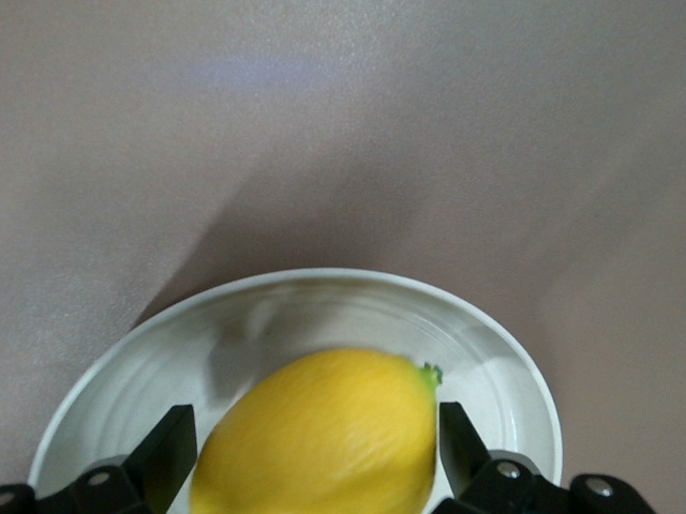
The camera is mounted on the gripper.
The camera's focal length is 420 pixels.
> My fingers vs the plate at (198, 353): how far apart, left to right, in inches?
1.7in to the left.
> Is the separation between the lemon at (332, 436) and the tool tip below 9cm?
Yes.
